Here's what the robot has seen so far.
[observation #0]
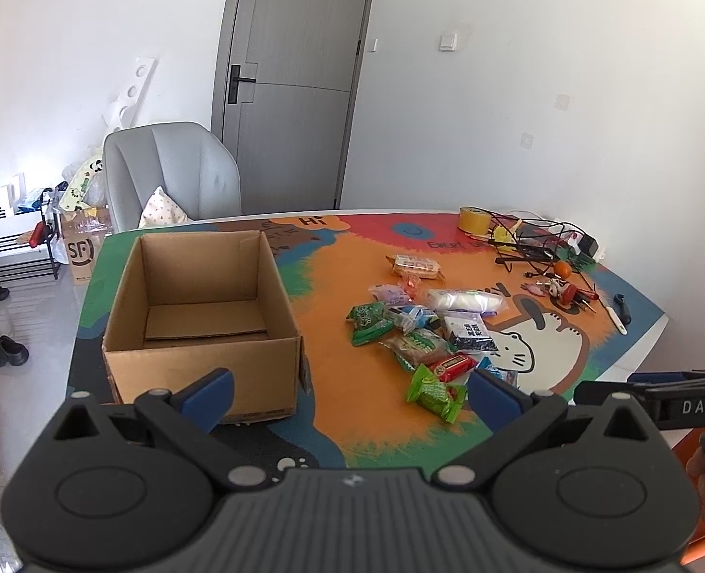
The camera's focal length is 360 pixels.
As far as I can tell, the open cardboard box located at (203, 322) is 15.7 inches from the camera.
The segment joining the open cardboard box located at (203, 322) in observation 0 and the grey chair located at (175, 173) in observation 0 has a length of 30.3 inches.
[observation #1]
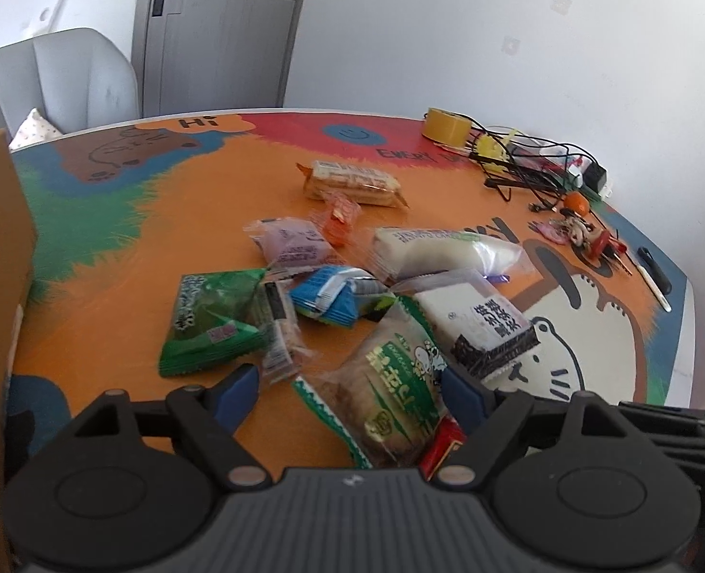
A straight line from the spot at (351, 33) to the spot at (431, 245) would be 57.2 inches long.
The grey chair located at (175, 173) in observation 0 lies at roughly 37.7 inches from the camera.
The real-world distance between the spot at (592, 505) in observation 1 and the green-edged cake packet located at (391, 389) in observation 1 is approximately 3.6 inches.
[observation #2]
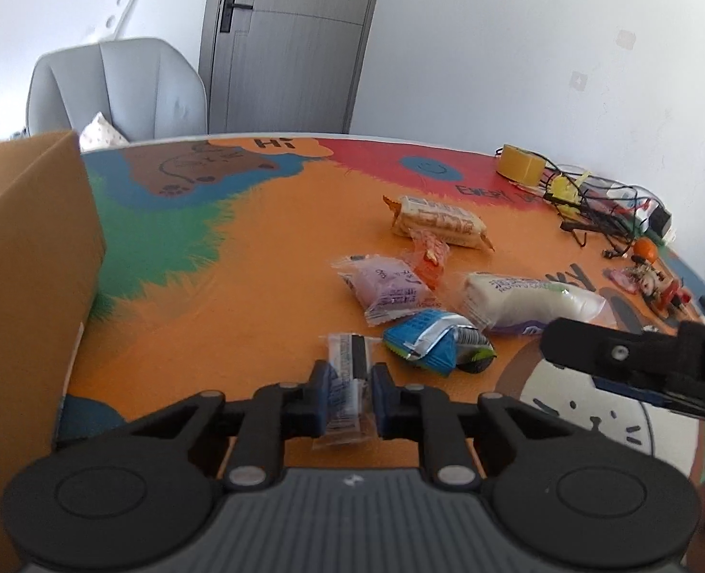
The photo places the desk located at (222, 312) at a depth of 7.6 inches.
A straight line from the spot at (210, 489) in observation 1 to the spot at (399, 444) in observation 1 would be 3.4 inches long.
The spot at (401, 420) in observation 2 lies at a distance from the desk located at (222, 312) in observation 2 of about 5.2 inches.
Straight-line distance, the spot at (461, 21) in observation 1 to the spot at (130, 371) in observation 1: 46.3 inches.
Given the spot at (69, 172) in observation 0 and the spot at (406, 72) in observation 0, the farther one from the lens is the spot at (406, 72) in observation 0.
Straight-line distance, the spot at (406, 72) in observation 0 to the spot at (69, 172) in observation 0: 67.9 inches.
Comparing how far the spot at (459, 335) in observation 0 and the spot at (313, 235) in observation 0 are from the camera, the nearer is the spot at (459, 335) in observation 0.
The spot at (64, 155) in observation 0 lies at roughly 55.2 inches from the camera.
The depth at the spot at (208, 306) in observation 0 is 16.7 inches.
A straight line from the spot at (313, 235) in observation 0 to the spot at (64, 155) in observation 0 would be 71.0 inches long.
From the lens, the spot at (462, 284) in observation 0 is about 23.6 inches away.
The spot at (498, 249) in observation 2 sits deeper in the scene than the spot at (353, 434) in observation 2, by 7.5 inches.
